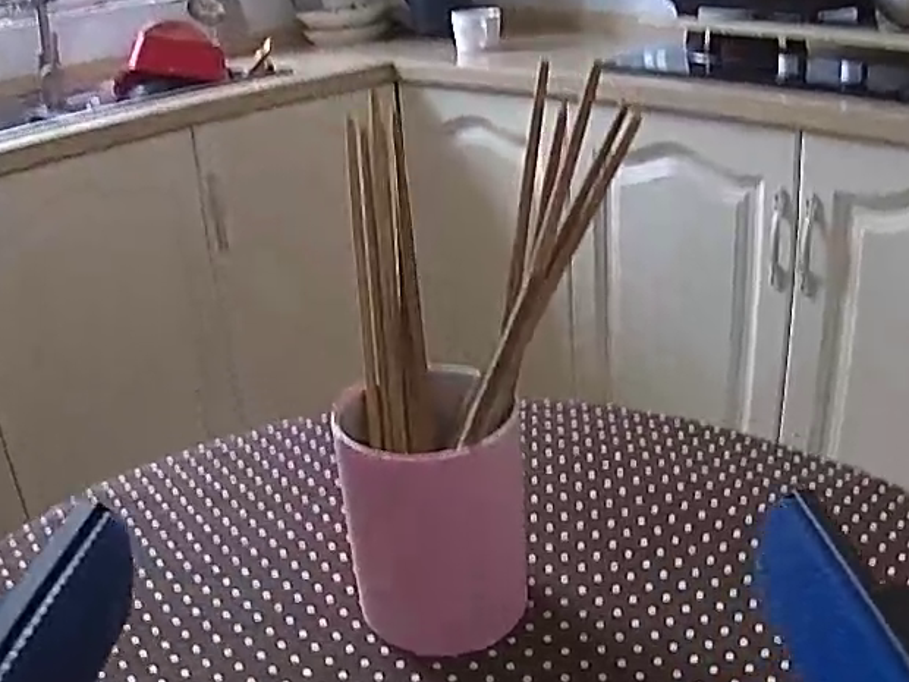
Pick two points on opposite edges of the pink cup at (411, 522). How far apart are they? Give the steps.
Actual span: about 7.7 cm
Endpoints: (348, 526), (526, 516)
Span in the image = sqrt((526 - 348)^2 + (526 - 516)^2) = 178 px
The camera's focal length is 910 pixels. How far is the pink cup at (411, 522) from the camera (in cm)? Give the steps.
Depth = focal length * actual span / span in the image = 910 * 7.7 / 178 = 39.4 cm
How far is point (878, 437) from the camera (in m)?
1.146
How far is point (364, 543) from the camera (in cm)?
37.6
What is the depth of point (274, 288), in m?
1.586
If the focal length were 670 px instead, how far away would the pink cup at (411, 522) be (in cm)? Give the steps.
Depth = focal length * actual span / span in the image = 670 * 7.7 / 178 = 29.0 cm
